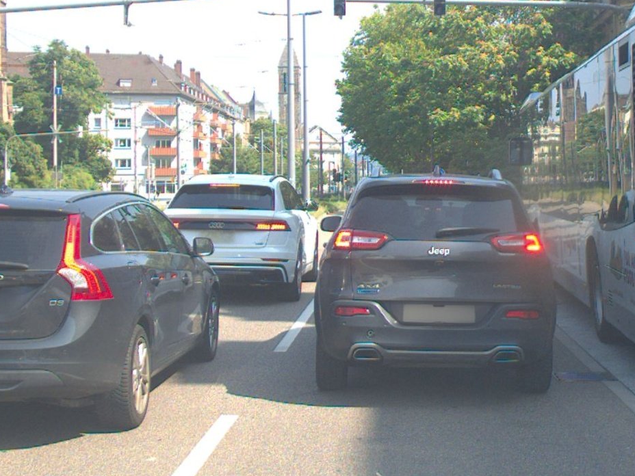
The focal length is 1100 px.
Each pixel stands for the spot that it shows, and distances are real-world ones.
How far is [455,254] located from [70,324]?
2.70 metres

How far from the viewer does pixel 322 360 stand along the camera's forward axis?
10.00 metres

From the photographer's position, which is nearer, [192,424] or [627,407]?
[192,424]

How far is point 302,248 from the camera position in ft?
50.2

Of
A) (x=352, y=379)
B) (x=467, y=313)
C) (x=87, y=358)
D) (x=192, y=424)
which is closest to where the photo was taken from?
(x=87, y=358)

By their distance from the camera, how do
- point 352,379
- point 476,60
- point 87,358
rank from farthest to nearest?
point 476,60, point 352,379, point 87,358

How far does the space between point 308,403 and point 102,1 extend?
1852 centimetres

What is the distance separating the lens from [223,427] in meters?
7.40

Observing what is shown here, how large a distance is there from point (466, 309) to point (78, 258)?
108 inches

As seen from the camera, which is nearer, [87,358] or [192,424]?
[87,358]

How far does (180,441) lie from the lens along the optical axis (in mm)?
6959

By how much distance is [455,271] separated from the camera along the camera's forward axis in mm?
7780

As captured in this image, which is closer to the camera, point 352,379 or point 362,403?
point 362,403

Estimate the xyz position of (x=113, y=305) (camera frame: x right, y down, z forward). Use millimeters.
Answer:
(-1210, 380, 6751)

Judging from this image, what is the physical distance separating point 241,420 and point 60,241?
5.57 feet

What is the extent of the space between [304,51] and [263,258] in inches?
1710

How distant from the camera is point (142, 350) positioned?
7.25 meters

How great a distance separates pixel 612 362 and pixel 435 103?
5711 cm

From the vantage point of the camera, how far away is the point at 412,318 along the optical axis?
787 centimetres

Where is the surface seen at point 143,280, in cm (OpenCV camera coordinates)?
(-111, 25, 723)

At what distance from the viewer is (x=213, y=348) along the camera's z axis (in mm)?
9877

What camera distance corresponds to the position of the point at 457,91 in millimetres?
68833

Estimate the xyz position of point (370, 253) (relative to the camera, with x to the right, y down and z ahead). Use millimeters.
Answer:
(376, 105, 7854)
